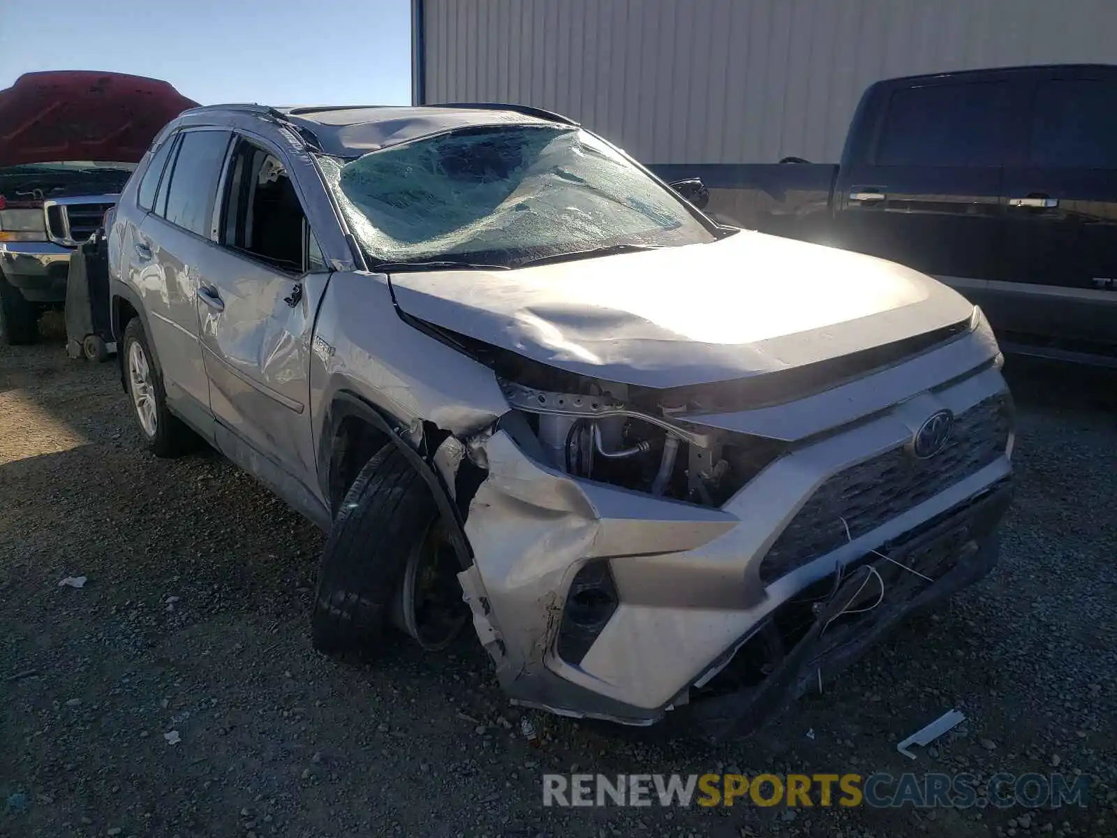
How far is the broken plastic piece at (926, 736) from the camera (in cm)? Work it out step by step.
Edges: (900, 753), (963, 713)
Actual size ≈ 21.5 cm
Apparent size = √((963 - 900)² + (753 - 713)²) = 75 px
Focal length ≈ 900 px
Distance = focal length · actual size / apparent size = 900 · 21.5 / 75 = 258.0 cm
